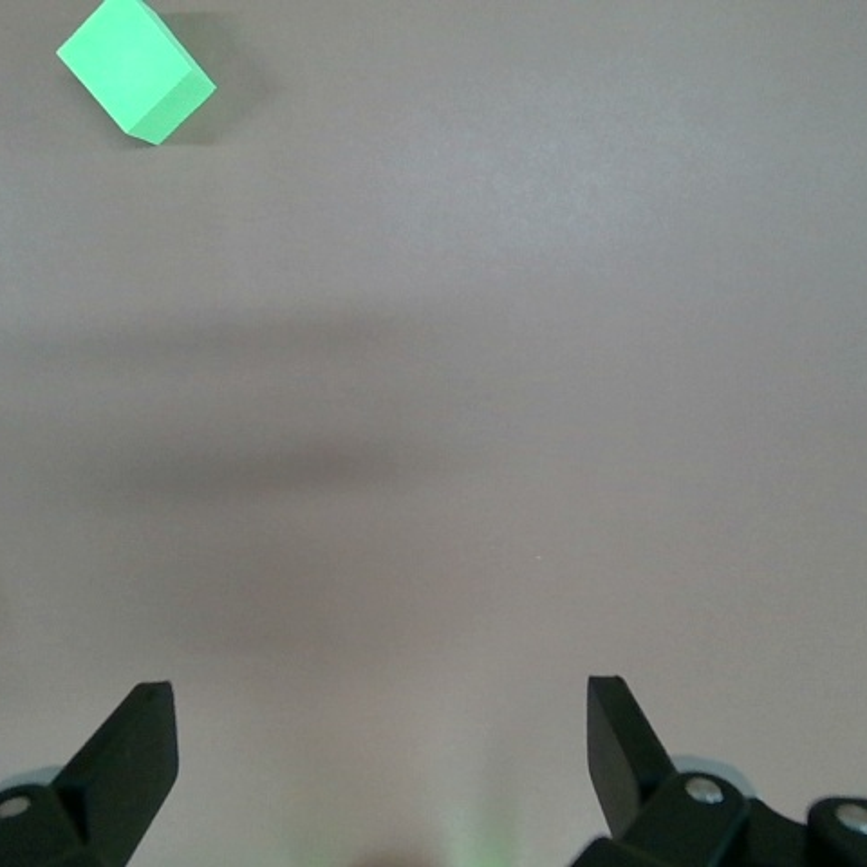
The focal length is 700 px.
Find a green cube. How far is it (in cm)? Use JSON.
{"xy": [125, 55], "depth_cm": 43.3}
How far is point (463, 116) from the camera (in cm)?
50.2
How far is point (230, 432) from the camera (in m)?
0.56
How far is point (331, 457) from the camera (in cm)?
56.9
